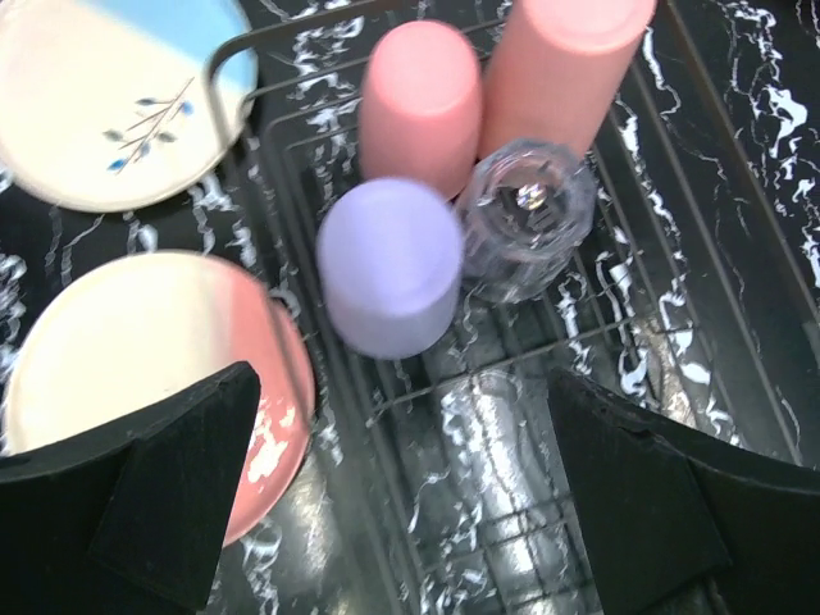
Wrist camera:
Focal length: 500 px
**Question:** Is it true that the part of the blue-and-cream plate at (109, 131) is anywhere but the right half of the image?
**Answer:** yes

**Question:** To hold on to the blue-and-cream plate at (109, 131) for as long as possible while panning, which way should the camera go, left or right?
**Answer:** left

